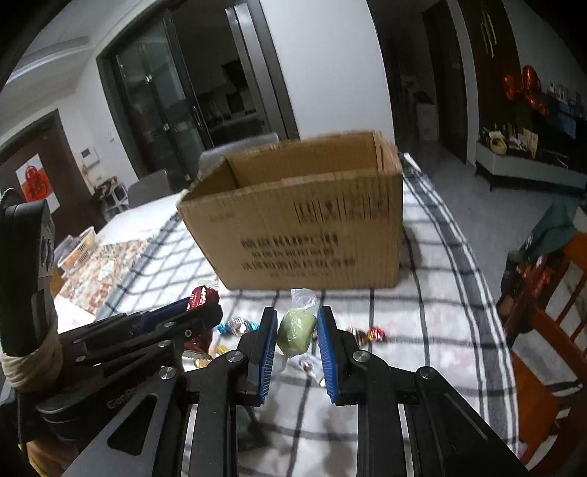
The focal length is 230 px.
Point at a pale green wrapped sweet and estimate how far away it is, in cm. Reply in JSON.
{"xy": [296, 332], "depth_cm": 11.4}
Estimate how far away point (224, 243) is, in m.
0.25
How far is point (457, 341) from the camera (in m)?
0.18
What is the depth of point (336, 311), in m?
0.26
